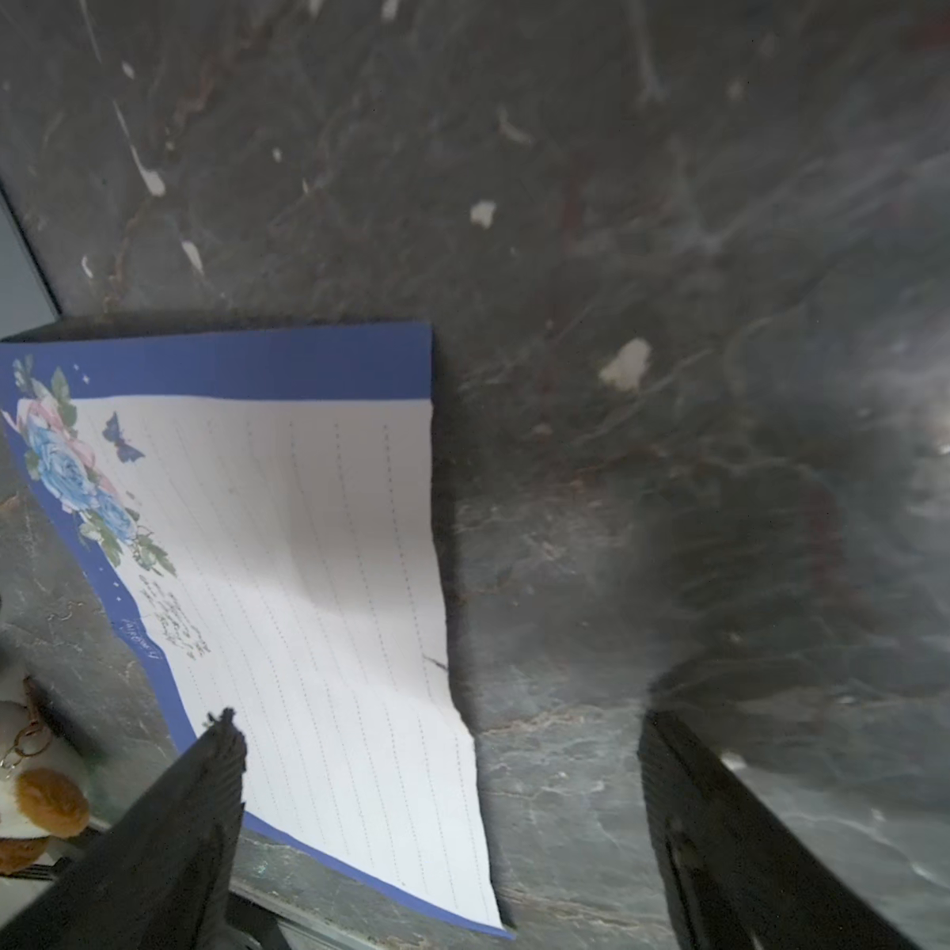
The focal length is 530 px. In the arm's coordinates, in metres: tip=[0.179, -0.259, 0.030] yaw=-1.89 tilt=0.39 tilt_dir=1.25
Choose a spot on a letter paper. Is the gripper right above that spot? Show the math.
Letter paper: at (309, 593)
Spot straight below the gripper: (477, 669)
Error right in the image ≈ -0.040 m
Error up in the image ≈ 0.008 m
Image right, in the arm's axes = (cos(yaw), sin(yaw)) = (cos(-1.89), sin(-1.89)) = (-0.314, -0.949)
Image up, in the arm's axes = (-sin(yaw), cos(yaw)) = (0.949, -0.314)
Move = error right × image right + error up × image up = -0.040 × (-0.314, -0.949) + 0.008 × (0.949, -0.314) = (0.020, 0.035) m
Goal = tip + move = (0.179, -0.259) + (0.020, 0.035) = (0.199, -0.224) m
Length of the move = √(0.020² + 0.035²) = 0.040 m
Lined up (within 0.02 m)? 0.040 ≥ 0.02, so no
